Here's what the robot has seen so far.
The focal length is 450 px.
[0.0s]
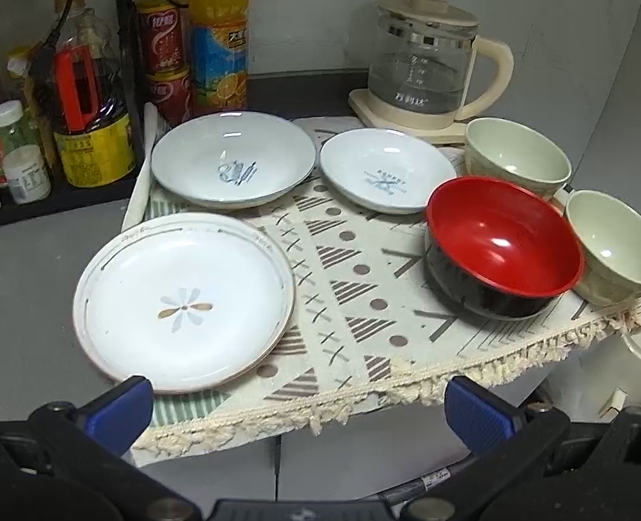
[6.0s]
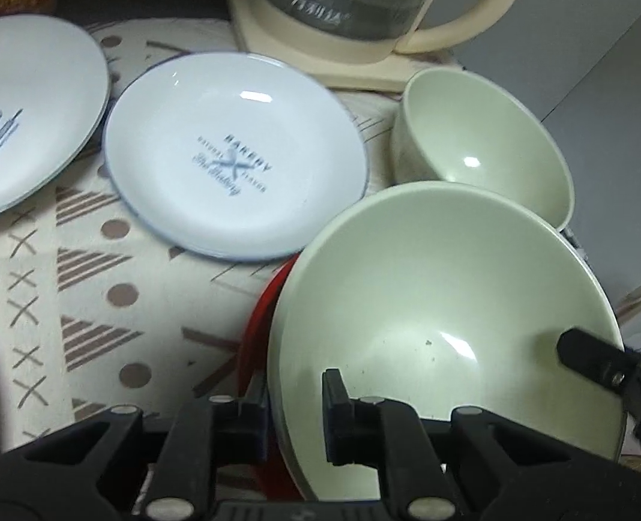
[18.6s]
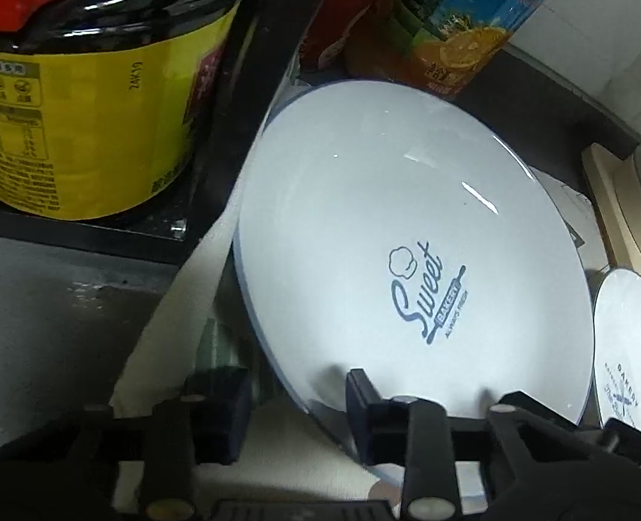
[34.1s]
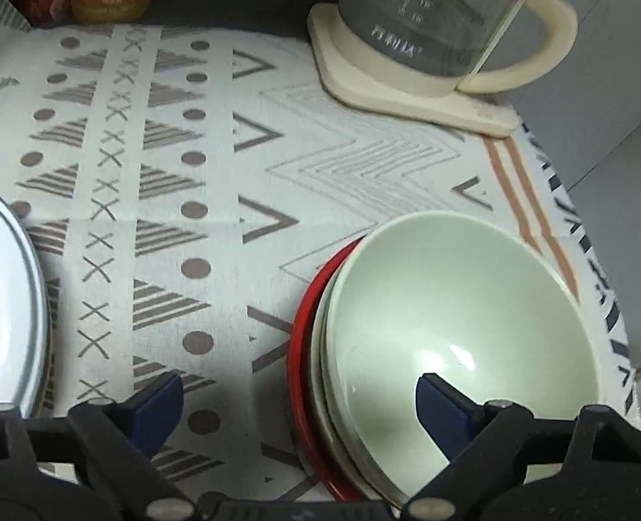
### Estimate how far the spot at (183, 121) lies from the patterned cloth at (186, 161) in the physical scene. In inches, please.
1.6 inches.

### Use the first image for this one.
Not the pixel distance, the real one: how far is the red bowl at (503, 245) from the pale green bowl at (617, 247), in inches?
7.3 inches.

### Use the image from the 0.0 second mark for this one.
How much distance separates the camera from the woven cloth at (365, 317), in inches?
16.4 inches.

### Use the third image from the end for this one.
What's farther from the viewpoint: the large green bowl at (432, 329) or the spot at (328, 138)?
The spot at (328, 138).

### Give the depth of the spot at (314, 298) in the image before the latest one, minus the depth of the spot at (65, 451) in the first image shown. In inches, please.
4.3 inches.

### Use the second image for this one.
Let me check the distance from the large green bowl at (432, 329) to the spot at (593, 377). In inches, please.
3.3 inches.

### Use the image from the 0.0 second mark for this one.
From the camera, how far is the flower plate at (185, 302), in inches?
15.8 inches.

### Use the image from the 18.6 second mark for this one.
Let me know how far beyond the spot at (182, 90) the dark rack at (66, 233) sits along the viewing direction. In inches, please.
1.2 inches.

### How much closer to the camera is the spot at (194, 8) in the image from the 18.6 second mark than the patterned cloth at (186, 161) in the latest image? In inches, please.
8.5 inches.

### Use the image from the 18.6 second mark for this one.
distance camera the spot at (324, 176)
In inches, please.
7.8 inches.

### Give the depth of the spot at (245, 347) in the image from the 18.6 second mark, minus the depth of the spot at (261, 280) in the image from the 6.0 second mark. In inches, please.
-4.1 inches.

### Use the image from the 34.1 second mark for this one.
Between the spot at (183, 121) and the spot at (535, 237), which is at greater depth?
The spot at (535, 237).

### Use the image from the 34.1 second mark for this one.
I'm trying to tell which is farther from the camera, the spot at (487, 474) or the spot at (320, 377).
The spot at (320, 377).

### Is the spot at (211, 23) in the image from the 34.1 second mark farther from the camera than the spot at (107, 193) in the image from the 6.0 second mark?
Yes.

